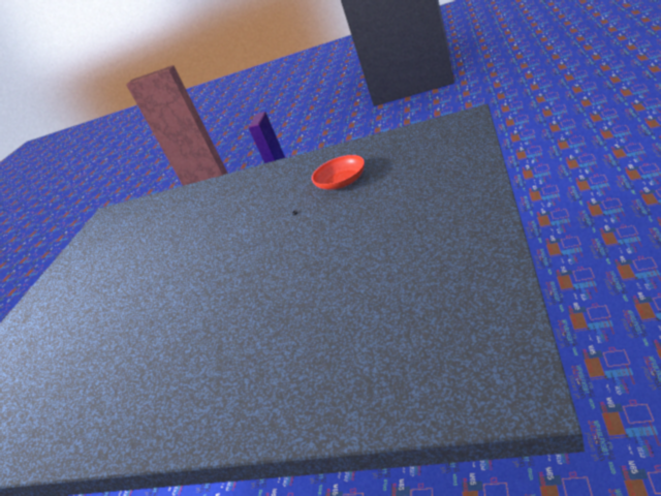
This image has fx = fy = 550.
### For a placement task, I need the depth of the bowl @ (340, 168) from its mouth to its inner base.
about 20 millimeters

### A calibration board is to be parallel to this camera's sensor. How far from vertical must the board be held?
about 32 deg

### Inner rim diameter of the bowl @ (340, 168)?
about 93 millimeters

